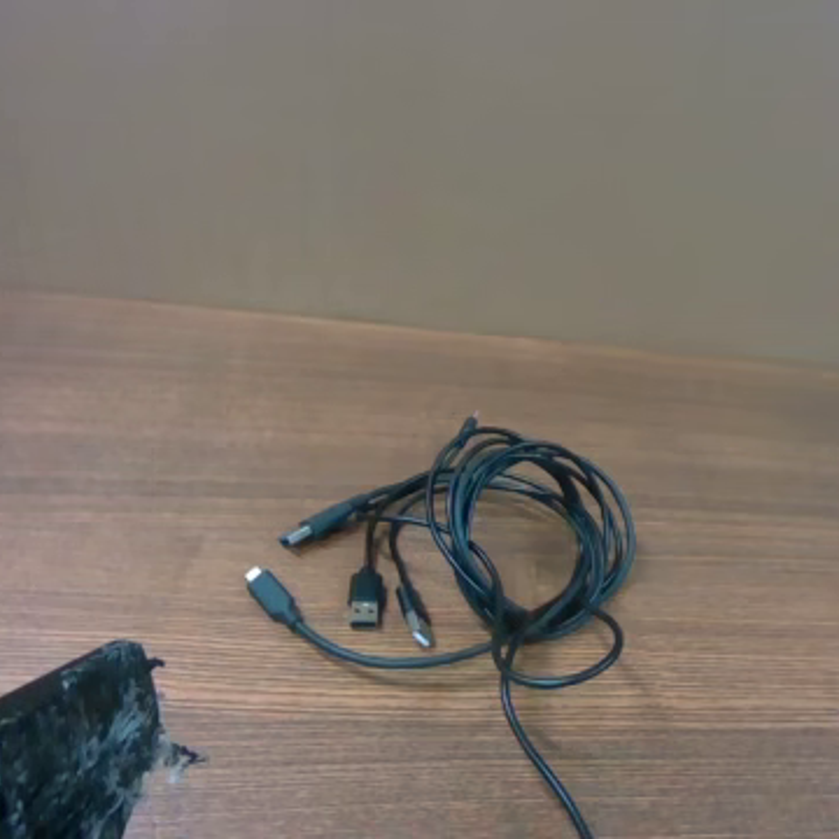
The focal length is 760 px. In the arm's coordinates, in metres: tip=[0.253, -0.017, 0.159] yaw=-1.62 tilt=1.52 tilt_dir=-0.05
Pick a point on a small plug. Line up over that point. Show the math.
Small plug: pixel (367, 586)
Spot straight below the gripper: below the picture
Error right in the picture ~ -0.050 m
Error up in the picture ~ 0.197 m
Picture right, in the arm's axes = (cos(yaw), sin(yaw)) = (cos(-1.62), sin(-1.62)) = (-0.049, -0.999)
Picture up, in the arm's axes = (-sin(yaw), cos(yaw)) = (0.999, -0.049)
Move = error right * picture right + error up * picture up = -0.050 * (-0.049, -0.999) + 0.197 * (0.999, -0.049) = (0.199, 0.040) m
New position = tip + move = (0.253, -0.017) + (0.199, 0.040) = (0.452, 0.023) m
Length of the move = sqrt(0.199**2 + 0.040**2) = 0.203 m
Lined up already (within 0.02 m)? 0.203 >= 0.02, so no
